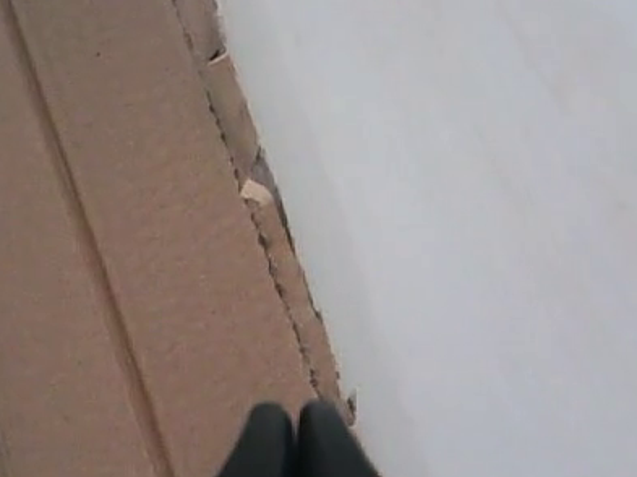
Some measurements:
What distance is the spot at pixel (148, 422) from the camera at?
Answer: Approximately 292 millimetres
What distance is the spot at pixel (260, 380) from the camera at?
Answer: Approximately 296 millimetres
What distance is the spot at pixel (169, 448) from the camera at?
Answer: Approximately 291 millimetres
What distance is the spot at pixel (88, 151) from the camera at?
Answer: Approximately 307 millimetres
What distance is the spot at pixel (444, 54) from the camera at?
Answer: Approximately 319 millimetres
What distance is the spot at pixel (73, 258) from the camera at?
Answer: Approximately 299 millimetres
